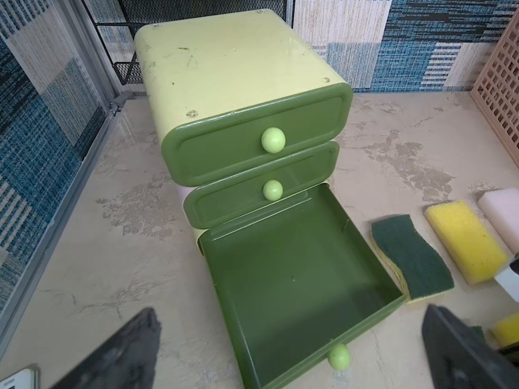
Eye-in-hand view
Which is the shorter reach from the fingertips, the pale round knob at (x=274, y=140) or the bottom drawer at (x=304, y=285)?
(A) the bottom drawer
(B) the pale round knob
B
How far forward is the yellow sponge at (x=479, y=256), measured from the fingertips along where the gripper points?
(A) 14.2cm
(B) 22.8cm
B
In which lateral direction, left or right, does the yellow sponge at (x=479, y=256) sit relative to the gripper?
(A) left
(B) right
B
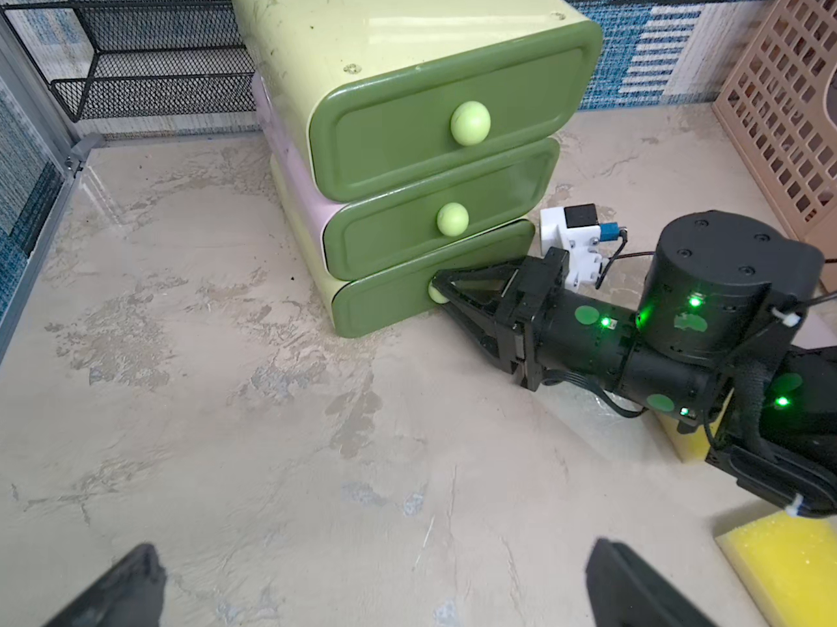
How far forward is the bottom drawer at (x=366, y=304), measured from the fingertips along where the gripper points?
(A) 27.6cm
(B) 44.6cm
A
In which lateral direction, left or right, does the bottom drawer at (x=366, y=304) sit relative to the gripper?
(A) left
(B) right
A
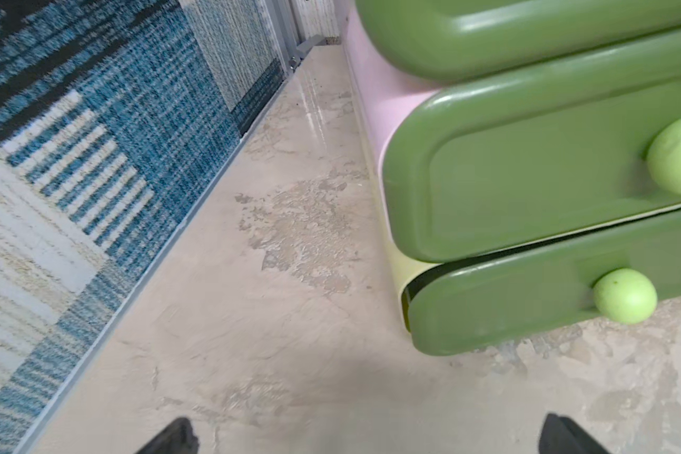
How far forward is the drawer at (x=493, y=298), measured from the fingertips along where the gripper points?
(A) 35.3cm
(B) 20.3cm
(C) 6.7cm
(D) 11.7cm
C
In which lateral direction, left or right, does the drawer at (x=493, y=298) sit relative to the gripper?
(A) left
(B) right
B
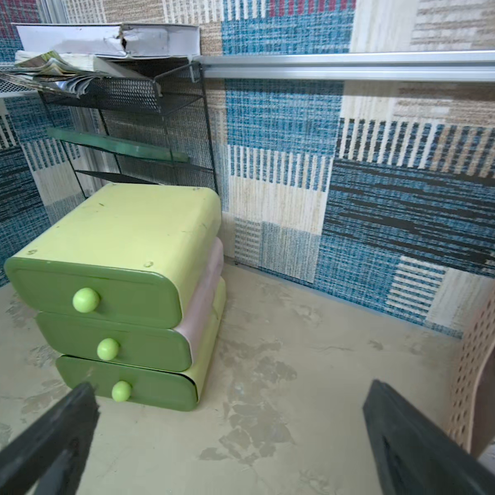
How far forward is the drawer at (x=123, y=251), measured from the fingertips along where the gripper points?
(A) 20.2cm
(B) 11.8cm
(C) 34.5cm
A
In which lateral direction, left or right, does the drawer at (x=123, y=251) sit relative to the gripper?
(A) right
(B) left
B
